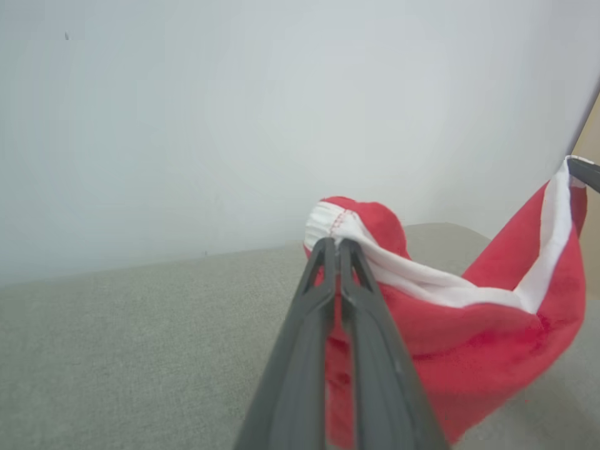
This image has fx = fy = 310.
Input: Given 7.1 inches, is the spot at pixel x=90, y=286 nearer the camera than that?
Output: No
Input: what is distance of the spot at pixel x=134, y=424 to the camera
Output: Approximately 7.9 inches
Input: Is the spot at pixel x=547, y=144 or is the spot at pixel x=209, y=145 the farther one from the camera?
Output: The spot at pixel x=547, y=144
Input: Which is at a greater distance from the camera, the spot at pixel x=547, y=425 or the spot at pixel x=449, y=106?
Output: The spot at pixel x=449, y=106
Input: What depth does the camera see the spot at pixel x=576, y=377 at?
Output: Approximately 11.4 inches
Input: I need the actual distance from the spot at pixel x=90, y=286 to the spot at pixel x=576, y=377, not the on-screen one.
Output: Approximately 21.4 inches
Input: How far is the spot at pixel x=449, y=106 to the spot at pixel x=547, y=144?
Output: Approximately 23.2 inches
